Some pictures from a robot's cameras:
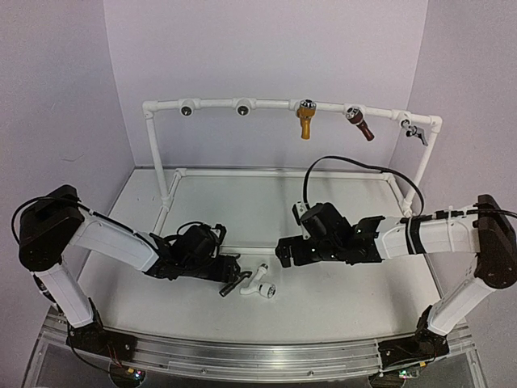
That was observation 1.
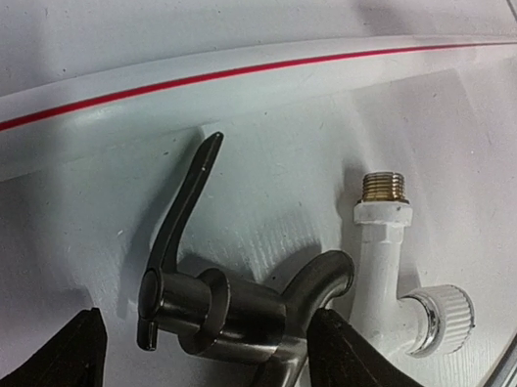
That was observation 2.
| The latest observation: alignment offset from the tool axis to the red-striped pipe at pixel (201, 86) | Left: 0.004 m, then up: 0.063 m |
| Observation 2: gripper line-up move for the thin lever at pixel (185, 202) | Left: 0.009 m, then up: 0.023 m |
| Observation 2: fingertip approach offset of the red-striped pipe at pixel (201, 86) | 0.040 m |
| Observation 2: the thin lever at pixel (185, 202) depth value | 0.117 m |
